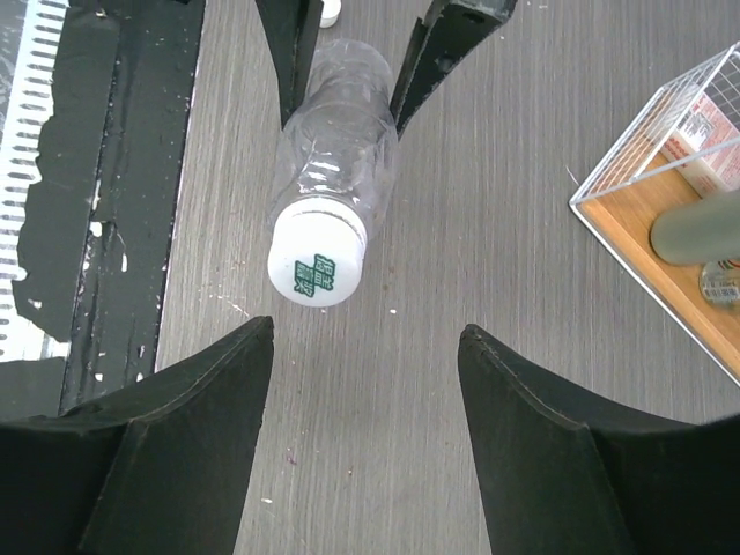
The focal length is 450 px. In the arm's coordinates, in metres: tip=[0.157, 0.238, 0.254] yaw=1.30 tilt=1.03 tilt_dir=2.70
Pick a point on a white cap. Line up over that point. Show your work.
White cap: pixel (319, 236)
Where the gripper would land: (291, 334)
Gap right in the picture ≈ -0.016 m (measured parallel to the ground, though from here the point appears right of the landing spot)
Gap up in the picture ≈ 0.029 m
Picture right, in the arm's axes = (cos(yaw), sin(yaw)) = (cos(1.30), sin(1.30)) = (0.267, 0.964)
Picture up, in the arm's axes = (-sin(yaw), cos(yaw)) = (-0.964, 0.267)
Move = gap right × picture right + gap up × picture up = -0.016 × (0.267, 0.964) + 0.029 × (-0.964, 0.267) = (-0.032, -0.008) m
Target = tip + move = (0.157, 0.238) + (-0.032, -0.008) = (0.125, 0.230) m
Distance to move = √((-0.032)² + (-0.008)²) = 0.033 m
Lined up before the move (within 0.02 m)? 0.033 ≥ 0.02, so no
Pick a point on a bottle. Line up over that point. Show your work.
Bottle: pixel (338, 145)
Where the gripper would land: (291, 334)
Gap right in the picture ≈ -0.004 m
Gap up in the picture ≈ 0.076 m
Picture right, in the arm's axes = (cos(yaw), sin(yaw)) = (cos(1.30), sin(1.30)) = (0.267, 0.964)
Picture up, in the arm's axes = (-sin(yaw), cos(yaw)) = (-0.964, 0.267)
Move = gap right × picture right + gap up × picture up = -0.004 × (0.267, 0.964) + 0.076 × (-0.964, 0.267) = (-0.074, 0.016) m
Target = tip + move = (0.157, 0.238) + (-0.074, 0.016) = (0.083, 0.254) m
Distance to move = √((-0.074)² + 0.016²) = 0.076 m
Lined up before the move (within 0.02 m)? 0.076 ≥ 0.02, so no
